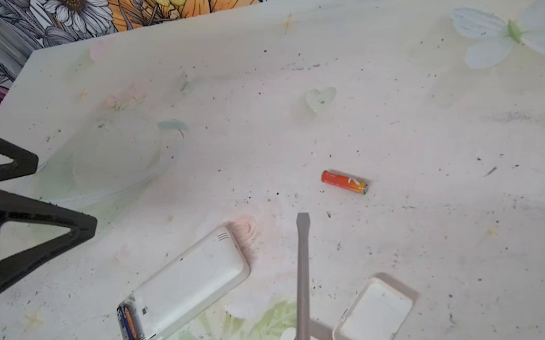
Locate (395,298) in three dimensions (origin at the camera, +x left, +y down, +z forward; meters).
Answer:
(-0.092, 0.089, 0.243)

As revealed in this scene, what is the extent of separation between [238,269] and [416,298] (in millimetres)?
150

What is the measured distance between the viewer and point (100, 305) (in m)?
0.353

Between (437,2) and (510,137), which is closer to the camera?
(510,137)

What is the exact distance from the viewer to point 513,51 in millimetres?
323

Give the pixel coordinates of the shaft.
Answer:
(302, 279)

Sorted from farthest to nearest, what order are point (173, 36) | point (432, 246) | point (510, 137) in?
point (173, 36) > point (510, 137) > point (432, 246)

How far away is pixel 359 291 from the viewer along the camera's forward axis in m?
0.258

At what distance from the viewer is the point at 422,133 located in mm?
314

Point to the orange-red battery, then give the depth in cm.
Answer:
[344, 182], 30.9 cm

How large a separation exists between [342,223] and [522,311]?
0.144 metres

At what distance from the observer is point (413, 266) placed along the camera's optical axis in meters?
0.253

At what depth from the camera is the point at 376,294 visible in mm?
249

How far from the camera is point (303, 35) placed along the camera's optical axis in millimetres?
453

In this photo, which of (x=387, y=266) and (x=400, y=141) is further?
(x=400, y=141)

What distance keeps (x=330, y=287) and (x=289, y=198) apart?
93 mm

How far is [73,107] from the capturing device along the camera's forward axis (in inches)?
22.63

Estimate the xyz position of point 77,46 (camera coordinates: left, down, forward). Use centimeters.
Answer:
(32.3, -18.5, 67.3)

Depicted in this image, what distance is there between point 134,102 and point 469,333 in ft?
1.566
